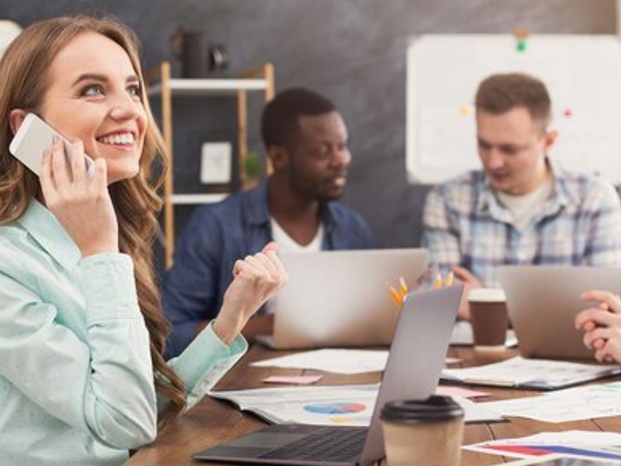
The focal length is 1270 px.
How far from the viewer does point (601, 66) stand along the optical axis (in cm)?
449

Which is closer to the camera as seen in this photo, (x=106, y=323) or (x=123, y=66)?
(x=106, y=323)

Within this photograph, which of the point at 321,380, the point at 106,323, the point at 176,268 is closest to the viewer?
the point at 106,323

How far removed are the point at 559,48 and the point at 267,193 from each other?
1.35m

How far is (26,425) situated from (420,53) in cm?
315

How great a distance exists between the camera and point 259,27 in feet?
15.2

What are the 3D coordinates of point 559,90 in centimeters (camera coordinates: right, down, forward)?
(87, -50, 449)

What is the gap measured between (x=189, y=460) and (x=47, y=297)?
12.2 inches

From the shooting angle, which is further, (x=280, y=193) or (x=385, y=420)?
(x=280, y=193)

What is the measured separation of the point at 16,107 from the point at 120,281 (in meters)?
0.39

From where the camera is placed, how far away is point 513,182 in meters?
3.70

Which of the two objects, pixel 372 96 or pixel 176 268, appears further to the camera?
pixel 372 96

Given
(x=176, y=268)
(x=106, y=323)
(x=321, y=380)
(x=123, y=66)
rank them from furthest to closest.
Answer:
(x=176, y=268), (x=321, y=380), (x=123, y=66), (x=106, y=323)

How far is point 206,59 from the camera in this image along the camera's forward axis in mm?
4322

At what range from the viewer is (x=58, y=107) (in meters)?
1.82

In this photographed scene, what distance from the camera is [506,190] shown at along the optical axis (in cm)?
374

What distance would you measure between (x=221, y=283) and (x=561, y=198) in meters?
1.01

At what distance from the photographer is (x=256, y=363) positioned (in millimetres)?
2558

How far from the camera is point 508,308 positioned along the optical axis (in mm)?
2689

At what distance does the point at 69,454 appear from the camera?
5.18ft

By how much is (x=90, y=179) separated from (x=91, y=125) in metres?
0.17

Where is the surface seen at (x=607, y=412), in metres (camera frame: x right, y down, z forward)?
(0.43, 0.26, 1.83)

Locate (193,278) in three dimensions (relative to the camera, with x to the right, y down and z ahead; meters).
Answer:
(-0.34, 0.13, 3.64)
